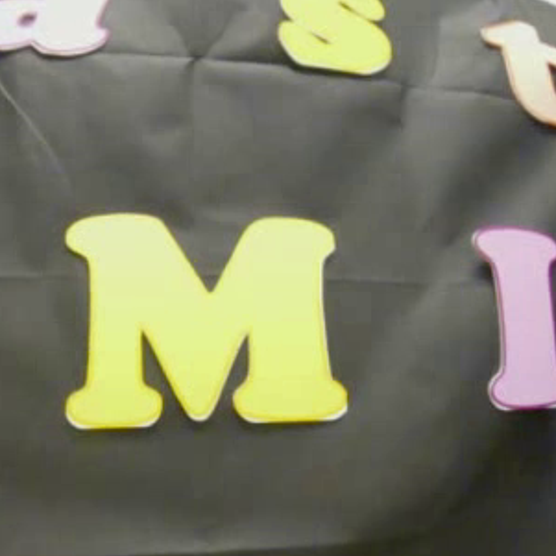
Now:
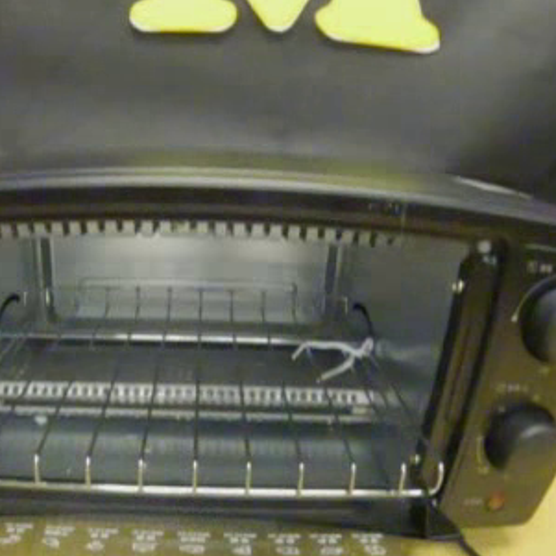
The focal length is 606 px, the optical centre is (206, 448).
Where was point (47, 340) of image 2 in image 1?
out of view
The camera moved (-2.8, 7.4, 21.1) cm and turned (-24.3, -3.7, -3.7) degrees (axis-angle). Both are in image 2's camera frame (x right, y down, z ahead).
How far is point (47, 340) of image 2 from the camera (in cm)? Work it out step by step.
Same point in image 1: out of view, so can't triangulate
Depth ≈ 42.2 cm
